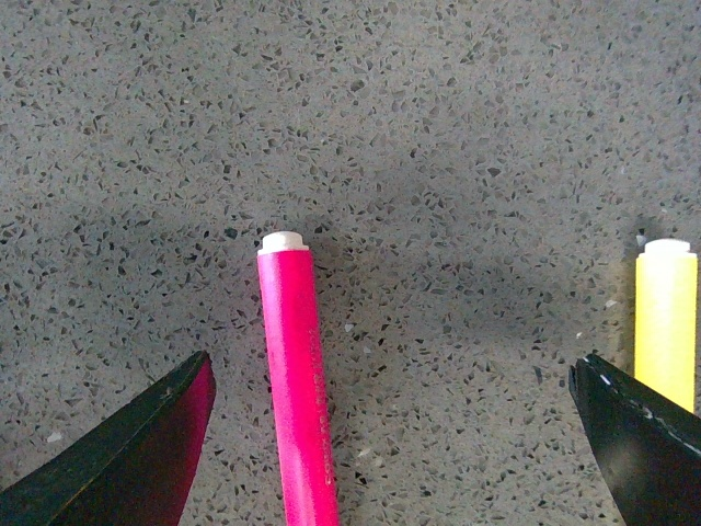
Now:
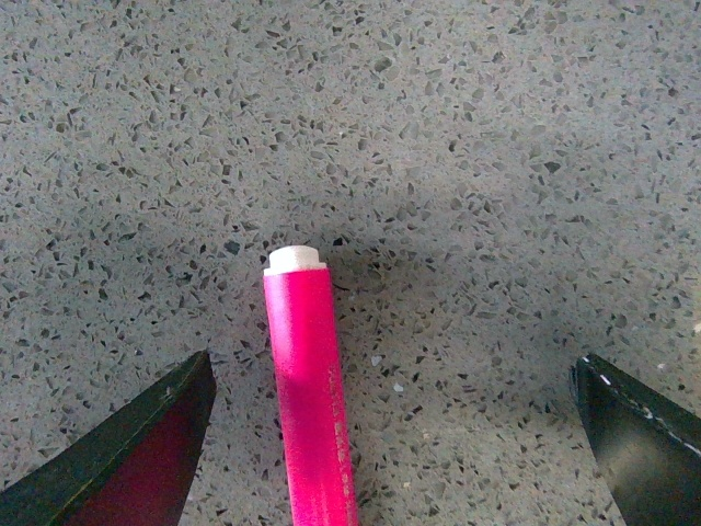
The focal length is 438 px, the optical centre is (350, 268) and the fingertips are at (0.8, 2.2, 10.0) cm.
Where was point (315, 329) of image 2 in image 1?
[299, 300]
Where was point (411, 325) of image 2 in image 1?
[377, 299]
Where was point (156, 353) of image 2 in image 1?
[165, 320]
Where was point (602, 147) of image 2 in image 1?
[534, 157]
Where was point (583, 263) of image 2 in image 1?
[517, 250]
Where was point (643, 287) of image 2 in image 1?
[565, 270]
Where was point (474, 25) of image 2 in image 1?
[432, 55]
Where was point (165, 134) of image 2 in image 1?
[176, 138]
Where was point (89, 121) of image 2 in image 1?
[111, 126]
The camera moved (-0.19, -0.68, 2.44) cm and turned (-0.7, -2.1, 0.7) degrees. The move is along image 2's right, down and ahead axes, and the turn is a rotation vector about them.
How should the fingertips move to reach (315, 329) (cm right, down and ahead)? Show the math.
In image 1: (299, 300)
Lens distortion: small
Without the rotation = (299, 300) rotated by (0.7, 2.1, -0.7) degrees = (316, 295)
Disparity in y = 295 − 329 = -34 px
Pixels from centre = 295 − 268 = 27 px
Depth = (focal length × move down − pixels from centre × move ahead) ÷ disparity = (438 × (-0.68) − 27 × 2.44) ÷ (-34) = (-297.84 − 65.88) ÷ (-34) = -363.72 ÷ (-34) = 10.7 cm
Right of the camera = (x − centre x) × depth ÷ focal length = (315 − 350) × 10.7 ÷ 438 = -0.9 cm
Down from the camera = (y − centre y) × depth ÷ focal length = (329 − 268) × 10.7 ÷ 438 = 1.5 cm
Offset = (right, down, depth) − fingertips = (-0.9, 1.5, 10.7) − (0.8, 2.2, 10.0) = (-1.7, -0.7, 0.7) cm
Is that point where the fingertips would close? maybe
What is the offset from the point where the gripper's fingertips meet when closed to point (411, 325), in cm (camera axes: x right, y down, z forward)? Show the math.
In image 1: (377, 299)
Lens distortion: small
Without the rotation = (377, 299) rotated by (0.7, 2.1, -0.7) degrees = (393, 293)
Disparity in y = 293 − 325 = -32 px
Pixels from centre = 293 − 268 = 25 px
Depth = (focal length × move down − pixels from centre × move ahead) ÷ disparity = (438 × (-0.68) − 25 × 2.44) ÷ (-32) = (-297.84 − 61) ÷ (-32) = -358.84 ÷ (-32) = 11.2 cm
Right of the camera = (x − centre x) × depth ÷ focal length = (411 − 350) × 11.2 ÷ 438 = 1.6 cm
Down from the camera = (y − centre y) × depth ÷ focal length = (325 − 268) × 11.2 ÷ 438 = 1.5 cm
Offset = (right, down, depth) − fingertips = (1.6, 1.5, 11.2) − (0.8, 2.2, 10.0) = (0.8, -0.7, 1.2) cm
Is that point where the fingertips would close? maybe
